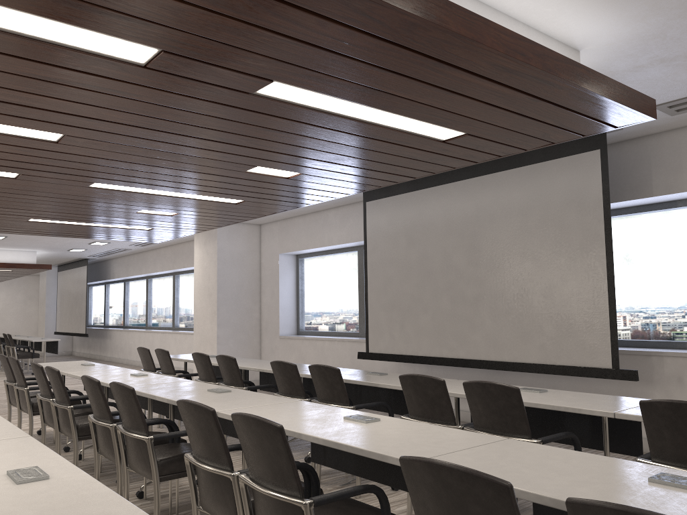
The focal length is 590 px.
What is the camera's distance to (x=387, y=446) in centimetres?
241

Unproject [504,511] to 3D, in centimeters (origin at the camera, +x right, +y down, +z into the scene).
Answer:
(39, 61, 144)

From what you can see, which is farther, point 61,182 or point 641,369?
point 641,369

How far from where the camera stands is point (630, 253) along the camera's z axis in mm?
6078

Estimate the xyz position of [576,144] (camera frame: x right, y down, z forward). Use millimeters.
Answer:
(2136, -1038, 5450)

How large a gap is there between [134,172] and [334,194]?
1.88 meters

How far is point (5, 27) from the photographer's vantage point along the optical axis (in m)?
2.36

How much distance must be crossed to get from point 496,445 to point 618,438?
1672 millimetres

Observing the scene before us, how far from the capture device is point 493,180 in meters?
6.15

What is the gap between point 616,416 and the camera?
10.2 ft

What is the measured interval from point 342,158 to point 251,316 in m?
6.65

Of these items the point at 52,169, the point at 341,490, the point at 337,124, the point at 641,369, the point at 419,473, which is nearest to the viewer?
the point at 419,473

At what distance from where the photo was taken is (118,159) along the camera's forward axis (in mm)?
4358

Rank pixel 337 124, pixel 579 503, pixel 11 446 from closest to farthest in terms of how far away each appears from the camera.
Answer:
1. pixel 579 503
2. pixel 11 446
3. pixel 337 124

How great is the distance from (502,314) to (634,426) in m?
2.47

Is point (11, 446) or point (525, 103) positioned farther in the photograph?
point (525, 103)

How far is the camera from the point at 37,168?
4.60 metres

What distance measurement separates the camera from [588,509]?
1.25 meters

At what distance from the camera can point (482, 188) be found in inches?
246

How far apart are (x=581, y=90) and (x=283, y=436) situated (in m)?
2.32

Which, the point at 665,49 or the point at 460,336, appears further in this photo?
the point at 460,336

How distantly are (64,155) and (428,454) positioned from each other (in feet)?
11.0

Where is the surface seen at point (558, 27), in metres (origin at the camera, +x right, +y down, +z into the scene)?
(1.23, -1.32, 3.40)
